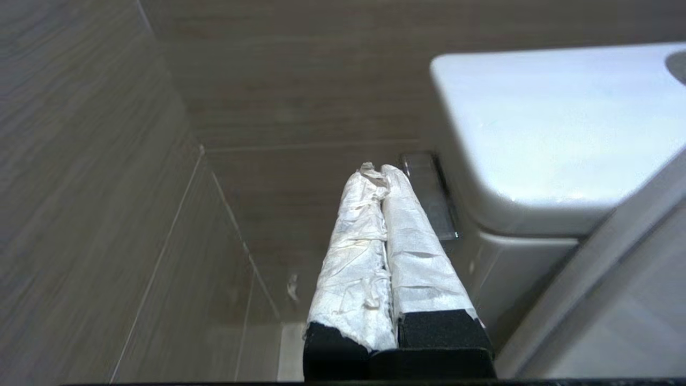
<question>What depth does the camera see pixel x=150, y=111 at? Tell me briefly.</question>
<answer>About 14.5 in from the camera.</answer>
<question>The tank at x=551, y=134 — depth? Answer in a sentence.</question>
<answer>The camera is 8.3 in from the tank at x=551, y=134.</answer>
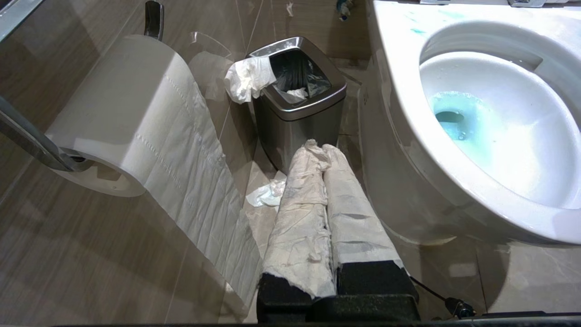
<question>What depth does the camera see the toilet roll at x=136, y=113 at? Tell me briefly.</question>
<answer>About 8.2 in from the camera.</answer>
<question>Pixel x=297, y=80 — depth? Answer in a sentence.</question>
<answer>The camera is 31.4 in from pixel x=297, y=80.</answer>
